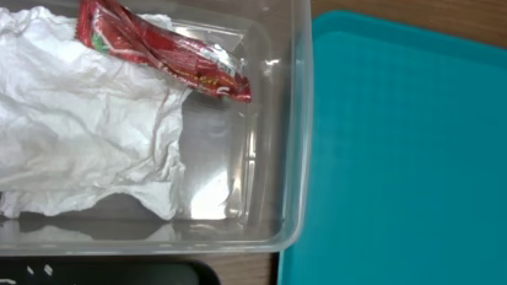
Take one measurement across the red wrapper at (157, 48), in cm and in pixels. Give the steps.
True size ≈ 13.2 cm
Endpoints: (80, 10), (250, 94)
Size in pixels = √((250 − 80)² + (94 − 10)²) = 190 px
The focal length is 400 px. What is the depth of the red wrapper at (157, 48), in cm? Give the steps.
Depth = focal length × true size ÷ size in pixels = 400 × 13.2 ÷ 190 = 27.8 cm
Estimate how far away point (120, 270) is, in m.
0.30
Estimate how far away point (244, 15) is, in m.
0.33
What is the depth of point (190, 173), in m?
0.33
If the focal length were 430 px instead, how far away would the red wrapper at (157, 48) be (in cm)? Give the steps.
Depth = focal length × true size ÷ size in pixels = 430 × 13.2 ÷ 190 = 29.9 cm
